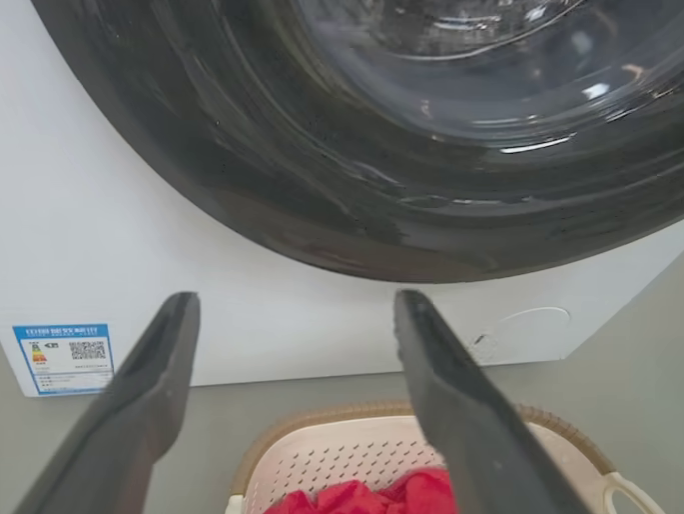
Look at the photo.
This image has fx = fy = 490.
Is the spot at x=560, y=234 farther from the camera than the spot at x=40, y=93? Write 1 for yes and 0 for no.

1

Is the spot at x=623, y=47 nearer to the point the photo was taken from than the spot at x=217, y=134? Write 1 for yes and 0 for no.

0

Can you tell if the spot at x=382, y=342 is more than 30 cm away from the camera? Write 1 for yes and 0 for no.

1

What's the as-the-crow-flies distance from the spot at x=560, y=234 to the spot at x=217, y=134 in centimeters? Tell me briefly.

It's about 23.5 cm.

